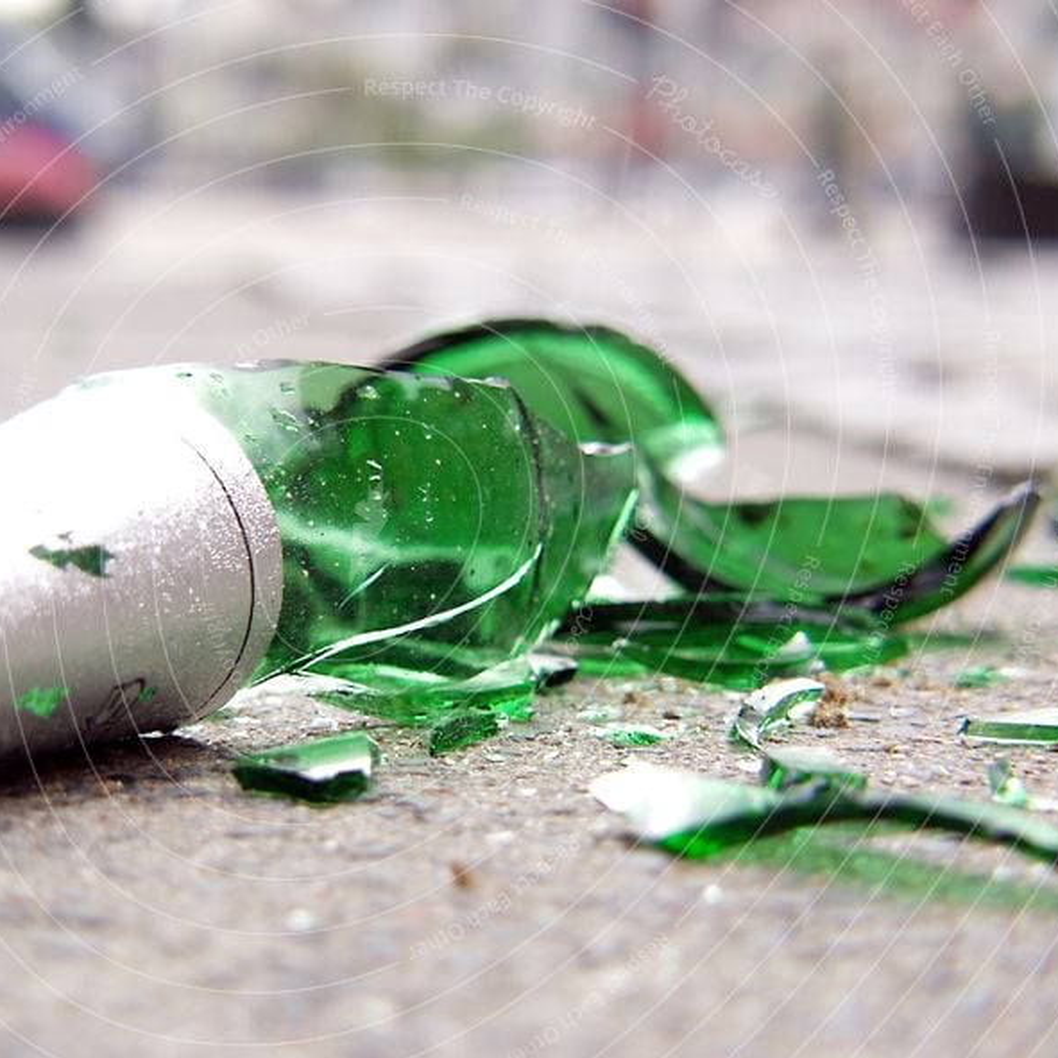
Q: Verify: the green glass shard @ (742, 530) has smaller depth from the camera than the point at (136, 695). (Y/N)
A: N.
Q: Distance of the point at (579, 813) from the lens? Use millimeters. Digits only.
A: 303
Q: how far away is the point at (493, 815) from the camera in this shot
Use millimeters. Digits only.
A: 302
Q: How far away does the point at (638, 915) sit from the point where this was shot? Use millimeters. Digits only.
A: 282
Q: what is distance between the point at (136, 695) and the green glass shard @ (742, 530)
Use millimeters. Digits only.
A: 118
